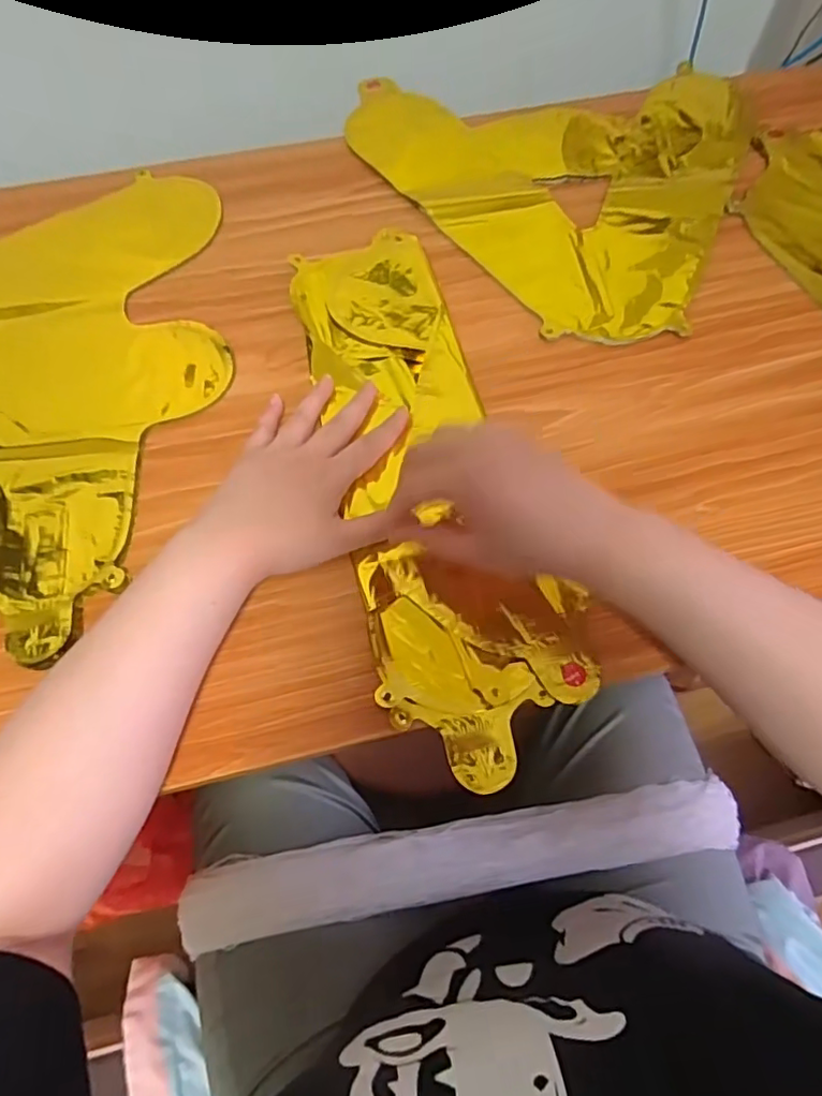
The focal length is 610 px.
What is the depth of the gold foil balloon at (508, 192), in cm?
56.8
